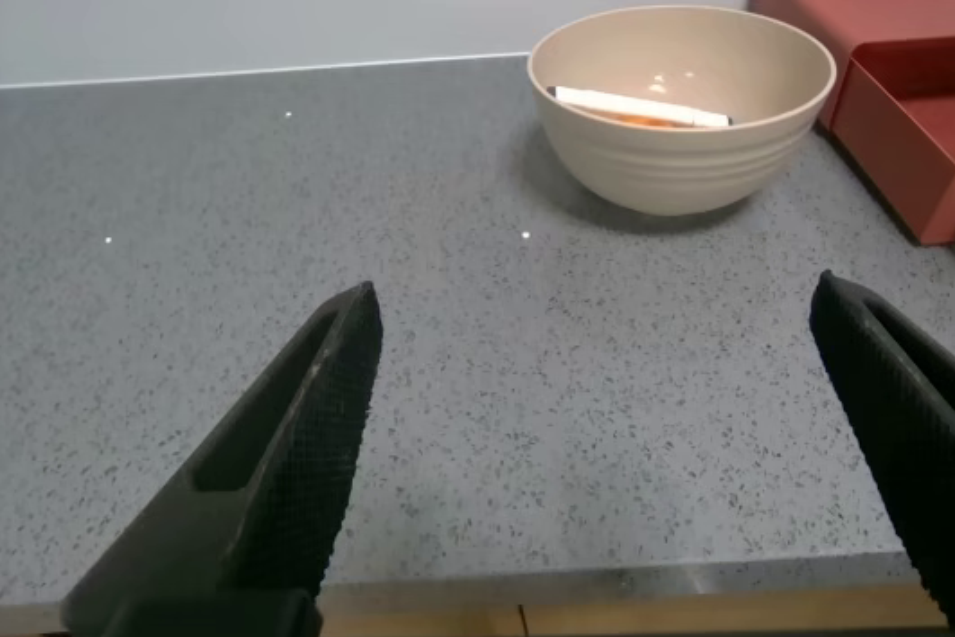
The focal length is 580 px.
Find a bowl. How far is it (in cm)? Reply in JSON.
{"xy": [727, 62], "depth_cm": 44.4}
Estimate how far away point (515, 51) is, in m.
0.63
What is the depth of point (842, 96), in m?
0.46
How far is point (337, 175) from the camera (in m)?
0.48
